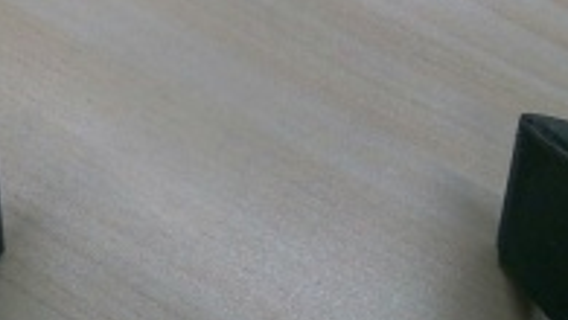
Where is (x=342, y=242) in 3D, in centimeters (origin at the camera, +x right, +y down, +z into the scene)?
(0.9, 1.4, 11.3)

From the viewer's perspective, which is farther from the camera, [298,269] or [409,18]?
[409,18]

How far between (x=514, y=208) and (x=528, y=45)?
54 millimetres

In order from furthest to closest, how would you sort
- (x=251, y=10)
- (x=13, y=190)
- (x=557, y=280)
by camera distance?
1. (x=251, y=10)
2. (x=13, y=190)
3. (x=557, y=280)

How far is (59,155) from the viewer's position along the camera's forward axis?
11.2 centimetres

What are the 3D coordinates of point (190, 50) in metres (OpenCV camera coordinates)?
(-0.019, -0.022, 0.124)

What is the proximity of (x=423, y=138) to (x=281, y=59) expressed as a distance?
0.101 ft

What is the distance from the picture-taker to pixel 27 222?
0.350 feet

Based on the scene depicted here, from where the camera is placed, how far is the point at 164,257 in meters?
0.11

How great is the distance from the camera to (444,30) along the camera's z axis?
0.13 m

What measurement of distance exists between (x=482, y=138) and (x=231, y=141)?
4.7 cm

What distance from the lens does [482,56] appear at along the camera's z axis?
132 millimetres

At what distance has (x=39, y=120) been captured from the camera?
114 mm

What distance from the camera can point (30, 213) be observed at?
0.353 ft

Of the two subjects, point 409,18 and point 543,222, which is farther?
point 409,18

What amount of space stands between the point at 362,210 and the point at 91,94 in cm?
5.5

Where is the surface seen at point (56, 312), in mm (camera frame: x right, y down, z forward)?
(-37, 25, 102)

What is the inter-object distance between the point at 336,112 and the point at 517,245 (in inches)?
1.54

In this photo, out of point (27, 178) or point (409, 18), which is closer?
point (27, 178)

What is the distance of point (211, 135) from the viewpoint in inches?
4.63

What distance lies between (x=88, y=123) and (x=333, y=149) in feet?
0.15

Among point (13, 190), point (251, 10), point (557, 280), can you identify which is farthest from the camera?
point (251, 10)

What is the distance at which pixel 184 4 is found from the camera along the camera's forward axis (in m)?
0.13
